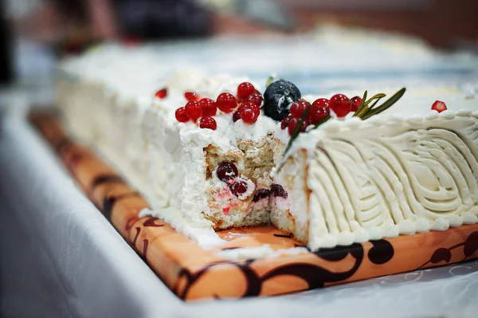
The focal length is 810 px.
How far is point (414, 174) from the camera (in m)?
0.32
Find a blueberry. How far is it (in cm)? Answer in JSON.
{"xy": [280, 99], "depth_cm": 33.0}
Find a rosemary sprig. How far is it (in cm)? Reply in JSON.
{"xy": [359, 113], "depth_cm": 32.0}
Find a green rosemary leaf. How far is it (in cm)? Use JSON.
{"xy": [297, 129], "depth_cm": 30.6}
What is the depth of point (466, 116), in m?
0.33
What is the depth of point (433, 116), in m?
0.32
